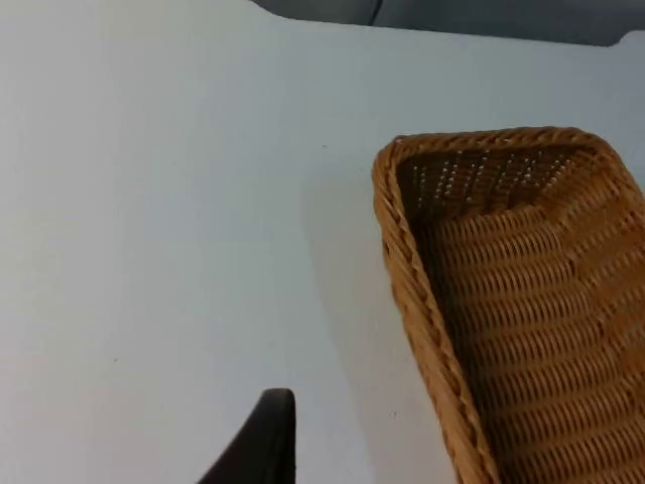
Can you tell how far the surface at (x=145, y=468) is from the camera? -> 313 mm.
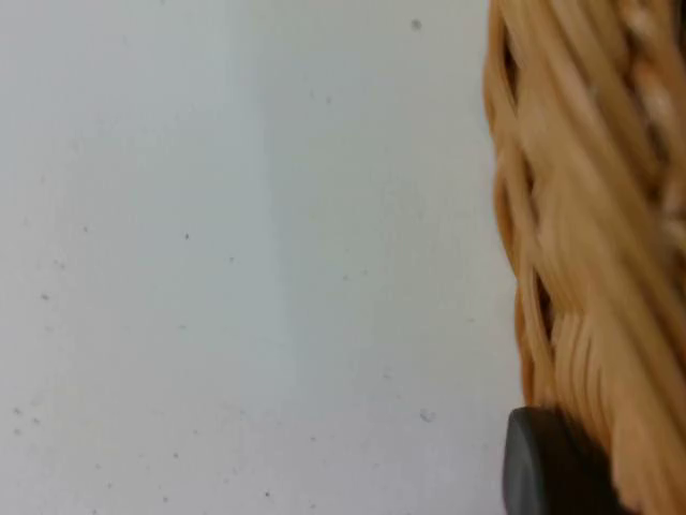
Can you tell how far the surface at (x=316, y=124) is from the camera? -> 132 mm.
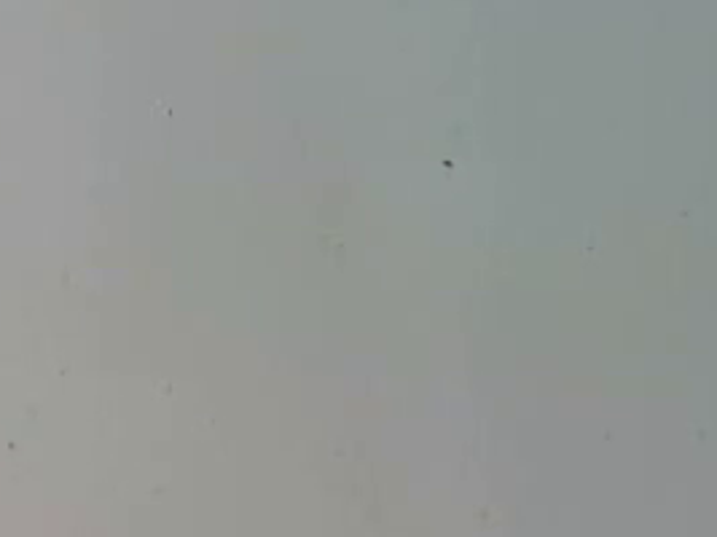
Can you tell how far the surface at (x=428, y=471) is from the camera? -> 293 mm.
